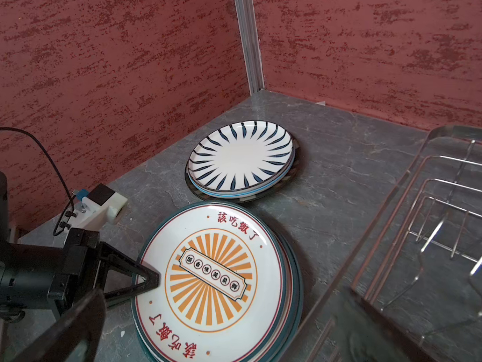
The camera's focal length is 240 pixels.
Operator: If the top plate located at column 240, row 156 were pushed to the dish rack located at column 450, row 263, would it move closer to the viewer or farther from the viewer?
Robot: Closer.
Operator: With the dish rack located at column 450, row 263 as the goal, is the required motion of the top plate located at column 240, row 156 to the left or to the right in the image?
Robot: Right.
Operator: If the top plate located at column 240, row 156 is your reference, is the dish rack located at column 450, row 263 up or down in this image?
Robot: Down.
